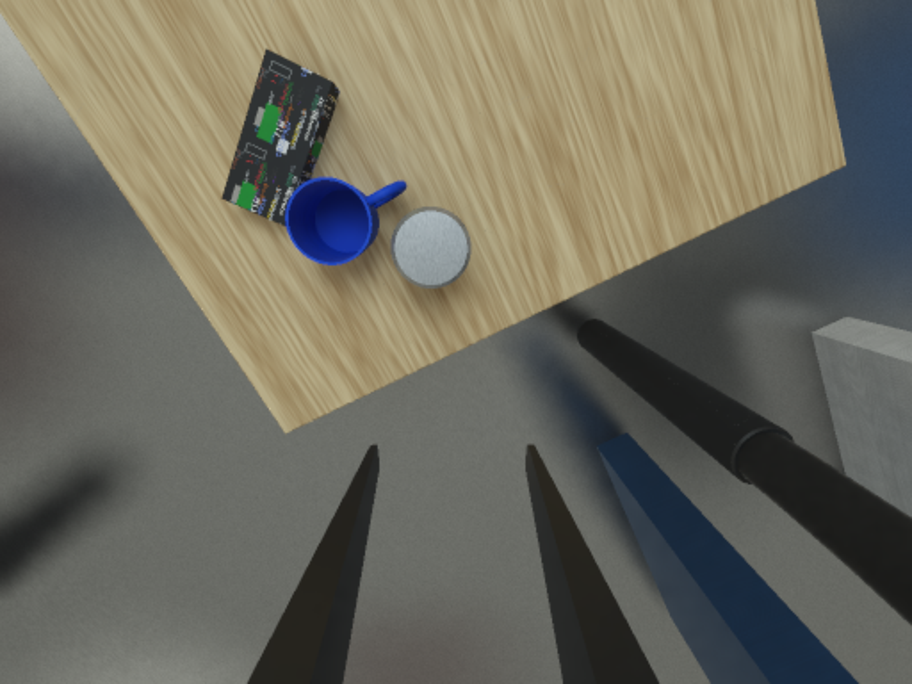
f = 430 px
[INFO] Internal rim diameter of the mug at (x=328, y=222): 74 millimetres
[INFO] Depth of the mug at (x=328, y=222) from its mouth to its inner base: 86 millimetres
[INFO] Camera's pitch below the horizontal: 74 deg
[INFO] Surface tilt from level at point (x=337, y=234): 0 deg
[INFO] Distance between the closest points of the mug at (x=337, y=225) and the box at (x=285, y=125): 12 millimetres
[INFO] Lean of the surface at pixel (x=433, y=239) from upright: 90 deg
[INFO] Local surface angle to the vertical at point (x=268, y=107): 90 deg
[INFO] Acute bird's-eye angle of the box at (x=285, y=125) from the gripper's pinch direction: 66 deg
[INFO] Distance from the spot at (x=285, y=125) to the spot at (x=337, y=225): 107 millimetres
